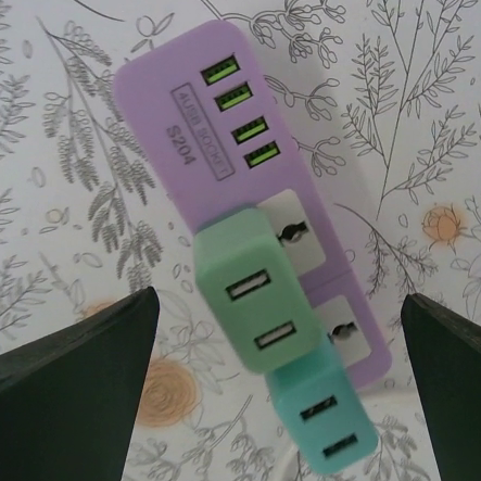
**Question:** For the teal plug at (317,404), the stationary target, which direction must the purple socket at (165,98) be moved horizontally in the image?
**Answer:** right

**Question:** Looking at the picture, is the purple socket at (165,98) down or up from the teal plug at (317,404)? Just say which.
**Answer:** up

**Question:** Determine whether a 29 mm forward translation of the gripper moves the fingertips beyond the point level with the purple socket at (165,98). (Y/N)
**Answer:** N

